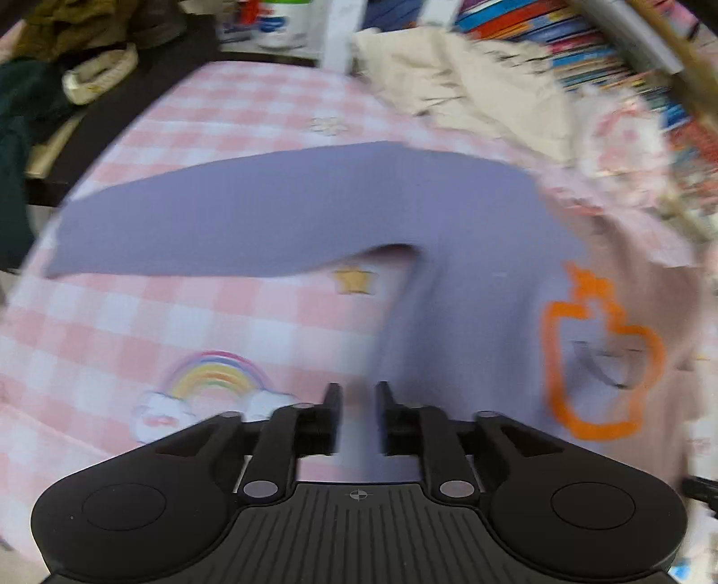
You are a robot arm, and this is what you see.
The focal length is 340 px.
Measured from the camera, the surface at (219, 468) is 2.7 inches away.
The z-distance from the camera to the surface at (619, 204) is 15.8 inches.
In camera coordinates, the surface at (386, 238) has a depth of 8.9 inches.
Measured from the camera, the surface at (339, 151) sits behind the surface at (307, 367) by 2.0 inches.
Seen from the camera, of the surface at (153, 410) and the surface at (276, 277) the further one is the surface at (276, 277).
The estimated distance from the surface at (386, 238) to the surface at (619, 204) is 17.9 inches.
